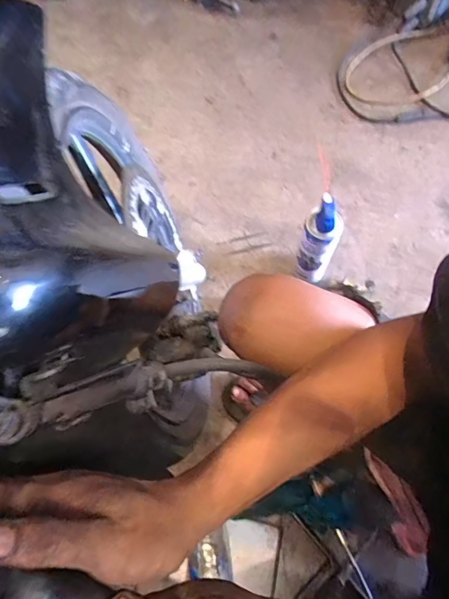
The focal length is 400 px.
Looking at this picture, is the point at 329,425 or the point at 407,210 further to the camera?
the point at 407,210

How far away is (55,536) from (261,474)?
139mm

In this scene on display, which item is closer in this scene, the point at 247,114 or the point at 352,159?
the point at 352,159

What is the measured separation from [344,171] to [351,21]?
0.608m

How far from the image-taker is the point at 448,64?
1088 mm

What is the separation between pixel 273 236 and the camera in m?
0.937

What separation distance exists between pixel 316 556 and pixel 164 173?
920 millimetres

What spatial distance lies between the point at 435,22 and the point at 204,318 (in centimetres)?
120.9

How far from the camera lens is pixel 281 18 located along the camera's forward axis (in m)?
1.327

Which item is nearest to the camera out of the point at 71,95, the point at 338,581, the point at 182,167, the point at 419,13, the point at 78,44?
the point at 71,95

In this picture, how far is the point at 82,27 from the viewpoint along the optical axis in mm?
1353

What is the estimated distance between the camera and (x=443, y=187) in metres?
0.956

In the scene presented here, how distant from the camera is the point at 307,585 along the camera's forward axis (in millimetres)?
688

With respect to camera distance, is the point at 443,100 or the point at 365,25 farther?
the point at 365,25

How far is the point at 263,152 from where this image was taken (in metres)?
1.044

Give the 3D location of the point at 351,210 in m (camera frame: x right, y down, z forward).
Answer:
(0.303, -0.211, 0.954)

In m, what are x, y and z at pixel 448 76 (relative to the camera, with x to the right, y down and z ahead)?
(0.579, -0.578, 1.038)

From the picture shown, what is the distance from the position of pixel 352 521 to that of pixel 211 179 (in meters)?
0.802

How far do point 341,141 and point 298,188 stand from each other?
0.185m

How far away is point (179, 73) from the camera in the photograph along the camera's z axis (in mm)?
1222

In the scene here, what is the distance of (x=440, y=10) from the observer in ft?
3.593

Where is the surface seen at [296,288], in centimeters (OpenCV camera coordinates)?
(7.3, -1.1, 40.6)

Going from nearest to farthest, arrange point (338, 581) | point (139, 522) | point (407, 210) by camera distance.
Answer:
point (139, 522) → point (338, 581) → point (407, 210)
